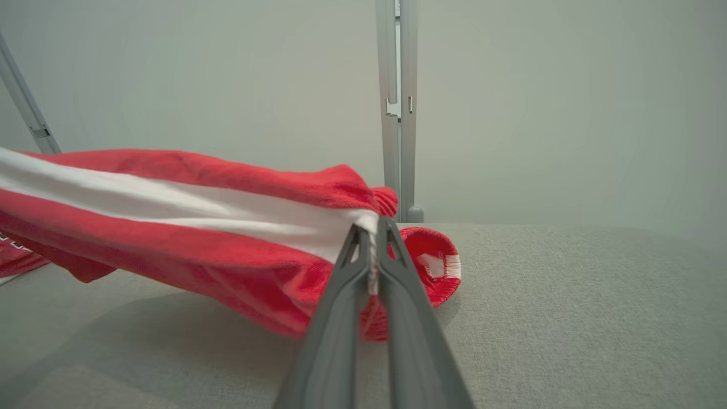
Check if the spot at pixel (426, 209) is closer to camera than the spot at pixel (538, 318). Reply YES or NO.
NO.

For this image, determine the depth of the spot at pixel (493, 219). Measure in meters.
0.688 m.

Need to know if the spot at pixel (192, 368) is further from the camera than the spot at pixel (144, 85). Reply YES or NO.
NO.

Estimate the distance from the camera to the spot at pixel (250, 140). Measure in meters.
0.683 m.

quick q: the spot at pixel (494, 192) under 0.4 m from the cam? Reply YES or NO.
NO.

